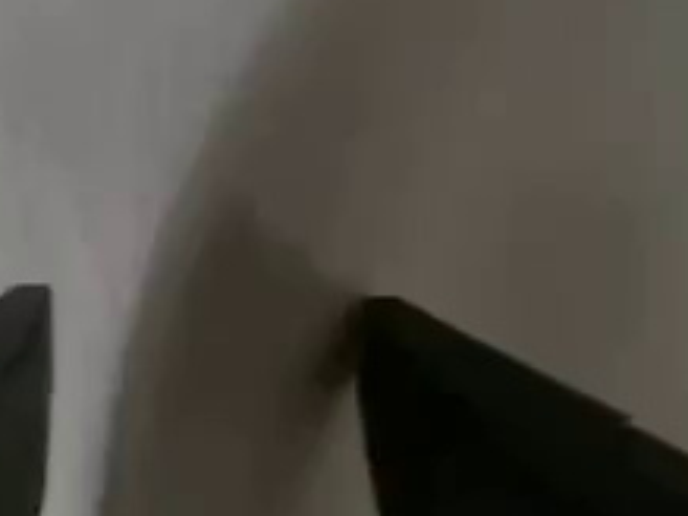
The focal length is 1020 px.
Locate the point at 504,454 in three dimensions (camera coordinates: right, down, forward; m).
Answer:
(0.011, 0.014, 0.079)

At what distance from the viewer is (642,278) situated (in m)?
0.124

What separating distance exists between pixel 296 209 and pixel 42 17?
0.127 feet

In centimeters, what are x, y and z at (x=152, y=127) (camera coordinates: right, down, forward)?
(-2.3, -1.6, 12.1)

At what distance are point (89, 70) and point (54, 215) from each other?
19 mm

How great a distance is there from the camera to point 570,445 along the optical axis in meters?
0.076

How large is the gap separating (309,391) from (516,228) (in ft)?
0.099

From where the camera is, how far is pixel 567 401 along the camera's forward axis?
84 mm

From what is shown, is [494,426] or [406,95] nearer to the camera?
[494,426]

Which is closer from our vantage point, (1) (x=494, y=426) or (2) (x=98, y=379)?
(1) (x=494, y=426)

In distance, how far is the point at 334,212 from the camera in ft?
0.386

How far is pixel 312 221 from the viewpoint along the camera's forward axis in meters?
0.117

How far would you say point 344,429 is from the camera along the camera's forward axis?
0.126 metres

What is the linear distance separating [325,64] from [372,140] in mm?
10

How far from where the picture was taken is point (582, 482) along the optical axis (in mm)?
71

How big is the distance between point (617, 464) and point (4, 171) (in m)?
0.082

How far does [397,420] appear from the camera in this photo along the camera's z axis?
0.315 feet

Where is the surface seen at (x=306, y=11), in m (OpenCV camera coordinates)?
(-0.004, -0.027, 0.113)

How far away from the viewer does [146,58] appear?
119mm

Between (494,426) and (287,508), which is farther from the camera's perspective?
(287,508)

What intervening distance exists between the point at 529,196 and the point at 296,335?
1.20 inches
